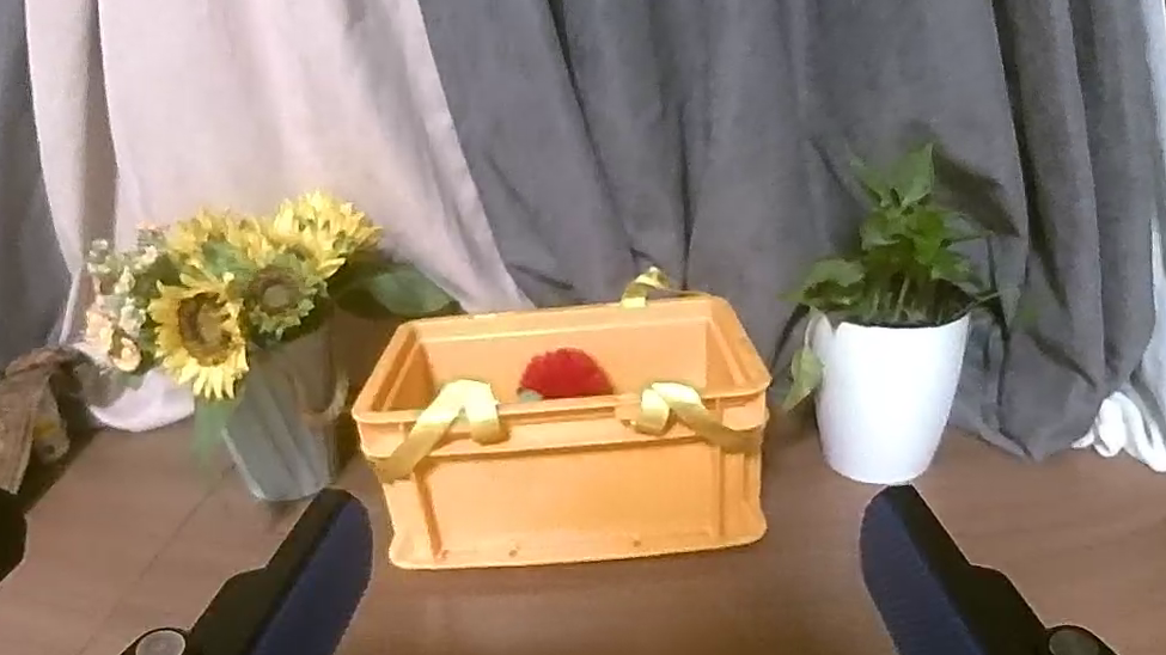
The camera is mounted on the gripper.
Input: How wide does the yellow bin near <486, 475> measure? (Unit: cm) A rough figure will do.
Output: 27 cm
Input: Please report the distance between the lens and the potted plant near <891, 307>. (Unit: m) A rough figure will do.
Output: 0.55 m
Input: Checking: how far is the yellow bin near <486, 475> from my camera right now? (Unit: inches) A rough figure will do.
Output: 19 in
